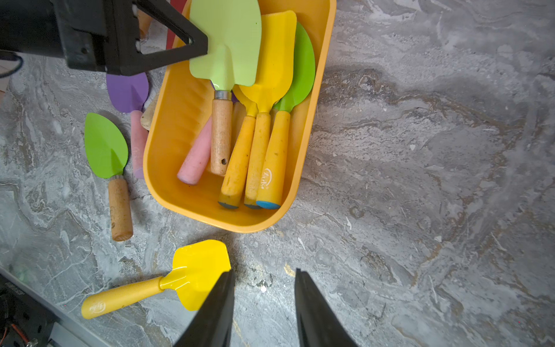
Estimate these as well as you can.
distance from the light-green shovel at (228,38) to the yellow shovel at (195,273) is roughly 25 cm
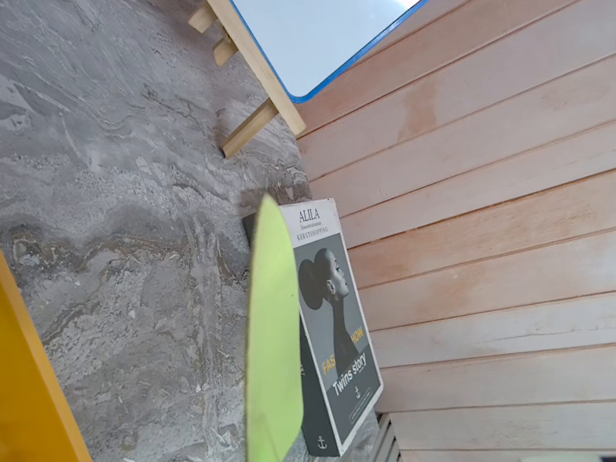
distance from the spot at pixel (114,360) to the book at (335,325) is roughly 28 cm
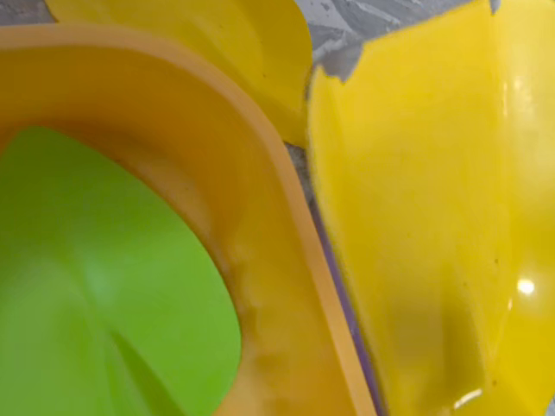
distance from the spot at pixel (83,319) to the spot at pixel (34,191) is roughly 4 cm
